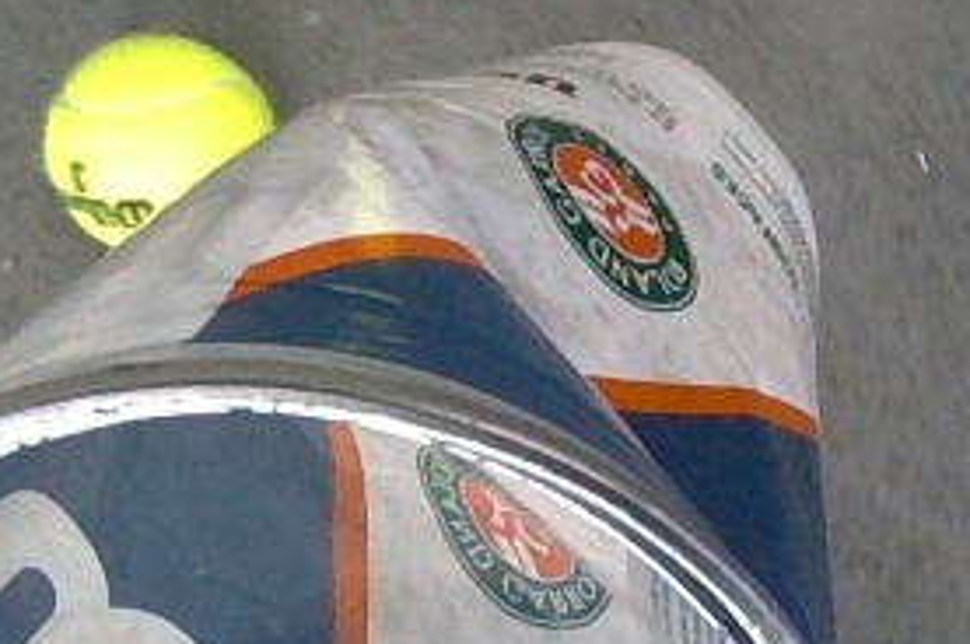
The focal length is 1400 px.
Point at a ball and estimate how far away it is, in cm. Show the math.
Position in the image: (155, 106)
Endpoints: (53, 186), (225, 60)
Span in pixels = sqrt((225 - 53)^2 + (186 - 60)^2) = 213 px
True span ≈ 6.1 cm
Distance from the camera = focal length * true span / span in pixels = 1400 * 6.1 / 213 = 40.1 cm
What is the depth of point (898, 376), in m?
0.39
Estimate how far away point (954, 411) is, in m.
0.39
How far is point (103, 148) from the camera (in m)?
0.39
